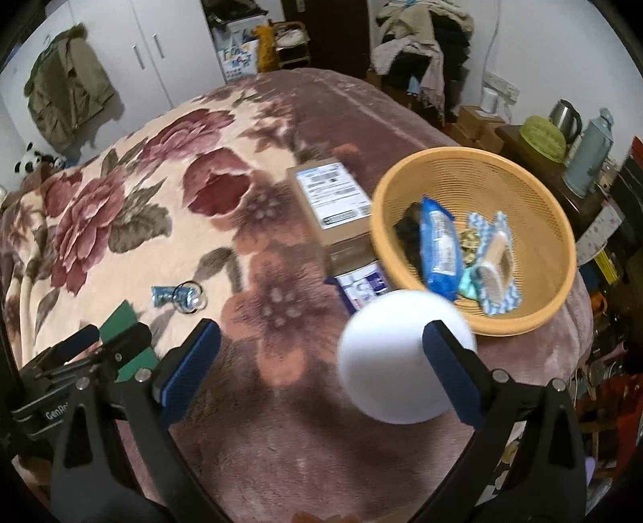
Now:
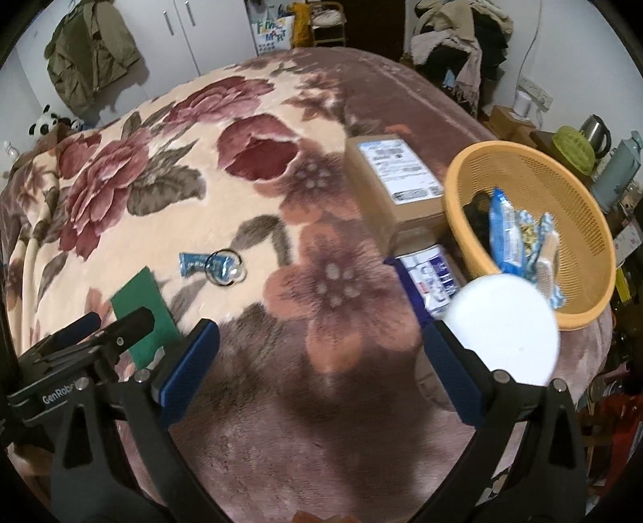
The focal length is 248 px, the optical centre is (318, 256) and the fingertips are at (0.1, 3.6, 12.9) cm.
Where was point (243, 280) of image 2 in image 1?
[204, 308]
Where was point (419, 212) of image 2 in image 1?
[347, 233]
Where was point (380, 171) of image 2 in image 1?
[313, 198]
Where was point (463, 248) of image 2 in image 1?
[385, 265]
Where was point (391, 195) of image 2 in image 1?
[320, 220]
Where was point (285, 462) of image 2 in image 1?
[247, 465]
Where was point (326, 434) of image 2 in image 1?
[278, 439]
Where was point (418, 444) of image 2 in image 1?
[362, 450]
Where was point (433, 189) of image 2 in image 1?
[363, 209]
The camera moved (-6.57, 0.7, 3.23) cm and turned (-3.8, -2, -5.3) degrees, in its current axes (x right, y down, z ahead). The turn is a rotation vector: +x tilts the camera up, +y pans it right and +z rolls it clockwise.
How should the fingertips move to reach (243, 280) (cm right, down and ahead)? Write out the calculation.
Match in image 1: (204, 308)
Lens distortion: too large to triangulate
Depth by eye ~ 32.1 cm
Right of the camera ~ -10.1 cm
Down from the camera ~ 3.3 cm
Offset = (right, down, depth) - fingertips = (-10.1, 3.3, 32.1) - (0.1, 3.6, 12.9) = (-10.2, -0.3, 19.2) cm
Between the fingers? no
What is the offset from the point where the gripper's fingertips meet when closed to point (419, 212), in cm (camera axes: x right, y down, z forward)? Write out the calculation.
Match in image 1: (347, 233)
Lens distortion: too large to triangulate
Depth by eye ~ 25.5 cm
Right of the camera ~ 11.2 cm
Down from the camera ~ -4.9 cm
Offset = (right, down, depth) - fingertips = (11.2, -4.9, 25.5) - (0.1, 3.6, 12.9) = (11.1, -8.5, 12.6) cm
Between the fingers? no
